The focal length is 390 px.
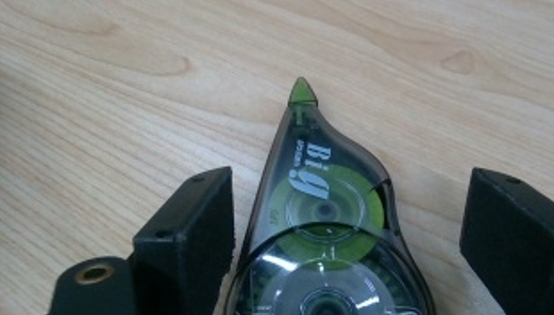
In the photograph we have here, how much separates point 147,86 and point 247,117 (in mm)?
41

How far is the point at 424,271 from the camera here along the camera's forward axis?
0.342ft

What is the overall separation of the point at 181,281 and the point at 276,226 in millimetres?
38

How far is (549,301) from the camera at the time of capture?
63 mm

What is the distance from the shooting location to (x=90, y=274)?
0.065 metres

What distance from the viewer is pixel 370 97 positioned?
14.2 cm

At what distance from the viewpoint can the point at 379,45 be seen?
0.518ft

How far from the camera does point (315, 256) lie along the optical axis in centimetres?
9.4

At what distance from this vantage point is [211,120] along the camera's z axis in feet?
0.460

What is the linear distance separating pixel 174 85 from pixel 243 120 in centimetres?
3.3

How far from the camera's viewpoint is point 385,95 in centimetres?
14.2

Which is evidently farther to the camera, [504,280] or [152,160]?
[152,160]

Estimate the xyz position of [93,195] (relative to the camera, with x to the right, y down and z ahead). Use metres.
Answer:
(-0.057, 0.012, 0.126)

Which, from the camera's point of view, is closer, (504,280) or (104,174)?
(504,280)

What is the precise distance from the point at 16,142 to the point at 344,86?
115mm

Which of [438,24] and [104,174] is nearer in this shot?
[104,174]

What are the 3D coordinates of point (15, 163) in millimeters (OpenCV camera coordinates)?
(-85, 2, 134)

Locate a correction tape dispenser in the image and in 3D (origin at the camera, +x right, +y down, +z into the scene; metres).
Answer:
[331, 274], at (0.013, 0.028, 0.091)
